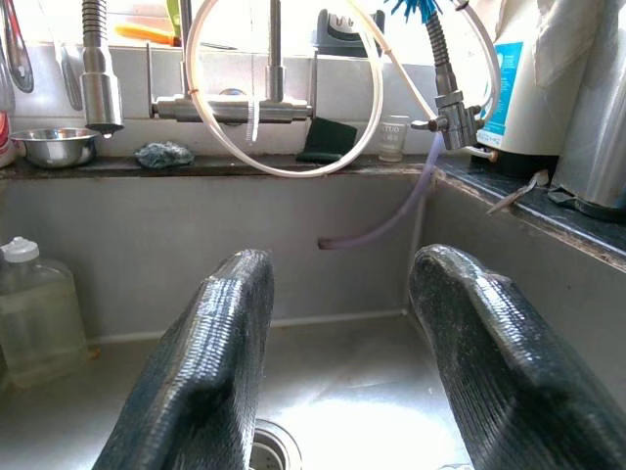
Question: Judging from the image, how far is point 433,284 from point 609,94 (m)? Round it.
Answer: It comes to 0.37 m.

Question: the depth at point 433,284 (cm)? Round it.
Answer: I'd estimate 9 cm.

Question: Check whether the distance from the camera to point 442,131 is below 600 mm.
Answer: Yes.

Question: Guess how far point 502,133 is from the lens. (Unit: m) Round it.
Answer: 0.47 m.

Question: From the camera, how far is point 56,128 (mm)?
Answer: Depth: 453 mm.

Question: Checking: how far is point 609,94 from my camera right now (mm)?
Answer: I'd say 338 mm.

